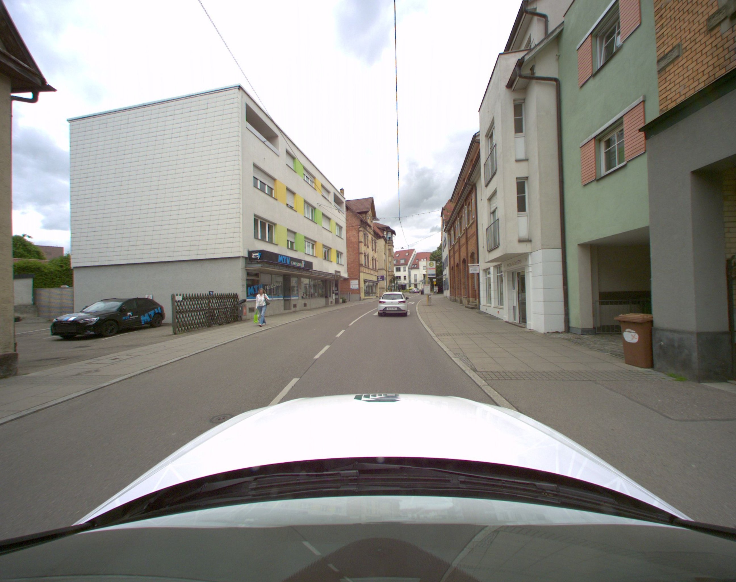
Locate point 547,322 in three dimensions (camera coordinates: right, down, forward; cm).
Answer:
(549, 102, 870)

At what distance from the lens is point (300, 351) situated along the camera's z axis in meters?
7.20

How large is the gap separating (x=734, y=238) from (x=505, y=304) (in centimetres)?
792

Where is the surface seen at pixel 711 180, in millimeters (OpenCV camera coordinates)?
(5182, -1654, 4221)

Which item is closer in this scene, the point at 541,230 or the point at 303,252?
the point at 541,230

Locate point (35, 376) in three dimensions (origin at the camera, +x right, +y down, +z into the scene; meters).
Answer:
(-6.52, 1.65, 5.31)

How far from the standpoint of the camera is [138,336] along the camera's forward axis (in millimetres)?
11604

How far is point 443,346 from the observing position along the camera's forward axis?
301 inches

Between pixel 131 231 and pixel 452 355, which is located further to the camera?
pixel 131 231

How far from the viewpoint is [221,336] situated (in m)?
9.95

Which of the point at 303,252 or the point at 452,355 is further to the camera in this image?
the point at 303,252

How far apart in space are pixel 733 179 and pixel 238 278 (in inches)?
655

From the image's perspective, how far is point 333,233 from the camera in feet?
95.1

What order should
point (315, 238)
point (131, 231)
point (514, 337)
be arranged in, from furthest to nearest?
point (315, 238) > point (131, 231) > point (514, 337)

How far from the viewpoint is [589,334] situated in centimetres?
798

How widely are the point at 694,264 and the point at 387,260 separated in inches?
2208

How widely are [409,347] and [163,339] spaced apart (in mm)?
8702

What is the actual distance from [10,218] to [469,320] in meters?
14.0

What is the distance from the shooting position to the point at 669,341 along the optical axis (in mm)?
4501

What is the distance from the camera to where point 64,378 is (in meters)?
5.24

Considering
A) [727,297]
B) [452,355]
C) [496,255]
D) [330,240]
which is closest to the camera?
[727,297]

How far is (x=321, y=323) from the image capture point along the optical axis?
43.4 feet

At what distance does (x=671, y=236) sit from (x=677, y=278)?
26.4 inches
